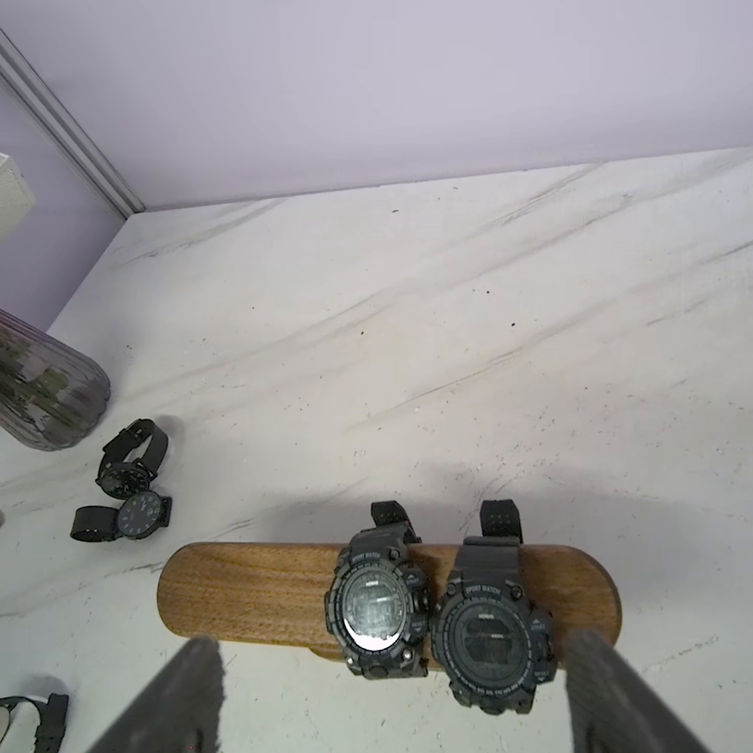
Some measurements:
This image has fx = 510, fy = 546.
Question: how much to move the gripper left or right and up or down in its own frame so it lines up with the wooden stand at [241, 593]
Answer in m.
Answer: left 0.083 meters, then down 0.145 meters

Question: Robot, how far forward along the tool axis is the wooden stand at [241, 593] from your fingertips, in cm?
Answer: 14.1 centimeters

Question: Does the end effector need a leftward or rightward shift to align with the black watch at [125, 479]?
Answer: left

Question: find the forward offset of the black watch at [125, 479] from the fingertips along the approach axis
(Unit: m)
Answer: 0.303 meters

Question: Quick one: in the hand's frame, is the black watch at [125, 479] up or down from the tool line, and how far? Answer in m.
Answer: down 0.198 meters

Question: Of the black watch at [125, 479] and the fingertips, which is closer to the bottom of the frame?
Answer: the fingertips

